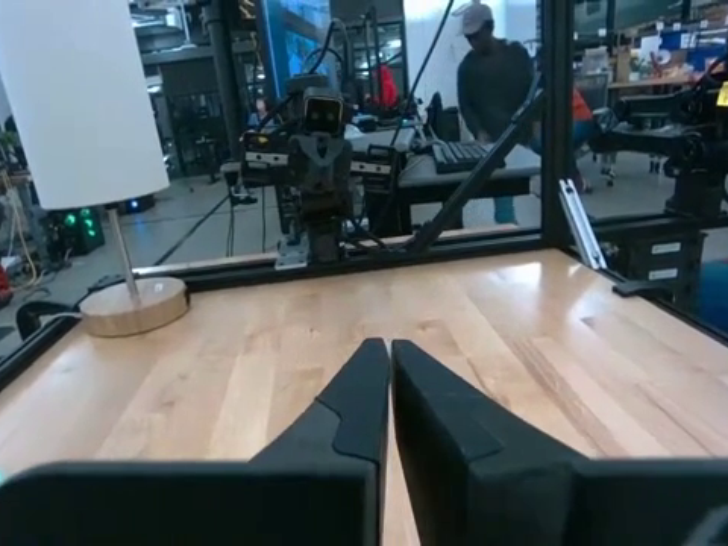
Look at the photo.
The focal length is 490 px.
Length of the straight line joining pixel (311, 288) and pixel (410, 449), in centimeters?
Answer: roughly 63.4 cm
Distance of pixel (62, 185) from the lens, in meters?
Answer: roughly 0.557 m
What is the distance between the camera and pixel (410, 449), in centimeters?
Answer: roughly 8.8 cm
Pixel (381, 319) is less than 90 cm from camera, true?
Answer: yes
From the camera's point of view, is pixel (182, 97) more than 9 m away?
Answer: no
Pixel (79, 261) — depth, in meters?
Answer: roughly 4.308 m
